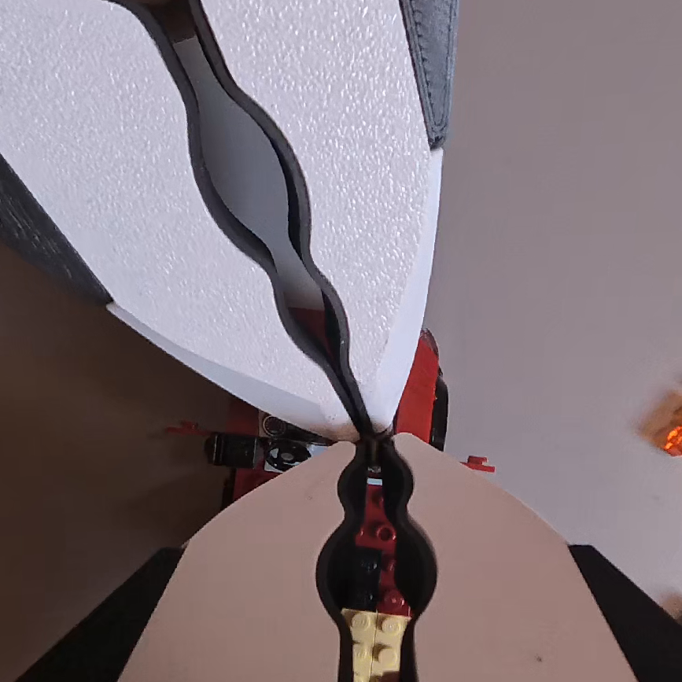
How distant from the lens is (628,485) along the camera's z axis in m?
0.17

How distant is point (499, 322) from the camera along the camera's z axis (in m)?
0.19

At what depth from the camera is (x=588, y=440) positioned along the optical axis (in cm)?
17.5

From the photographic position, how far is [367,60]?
4.12 inches

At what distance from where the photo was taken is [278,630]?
0.07 m

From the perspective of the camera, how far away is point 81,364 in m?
0.20

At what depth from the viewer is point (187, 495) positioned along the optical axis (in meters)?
0.19

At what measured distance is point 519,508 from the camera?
9.9 cm
